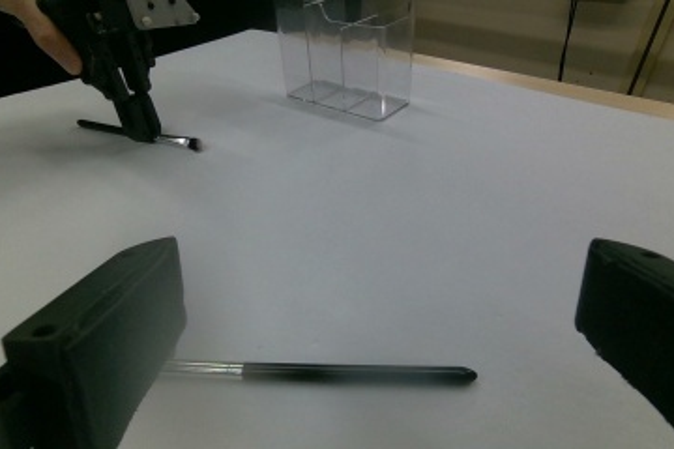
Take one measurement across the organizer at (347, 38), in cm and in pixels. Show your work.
Real span ≈ 13.1 cm
Opposite edges: (283, 59), (410, 59)
Span in the image = 410 - 283 = 127 px
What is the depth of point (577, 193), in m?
0.284
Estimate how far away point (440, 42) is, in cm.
156.3
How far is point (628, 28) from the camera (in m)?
1.196
